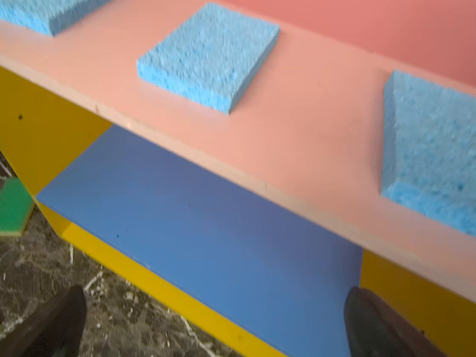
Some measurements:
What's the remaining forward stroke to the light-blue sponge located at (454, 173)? Approx. 6.9 cm
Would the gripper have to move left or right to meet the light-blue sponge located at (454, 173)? Right
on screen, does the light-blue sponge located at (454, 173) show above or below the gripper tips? Above
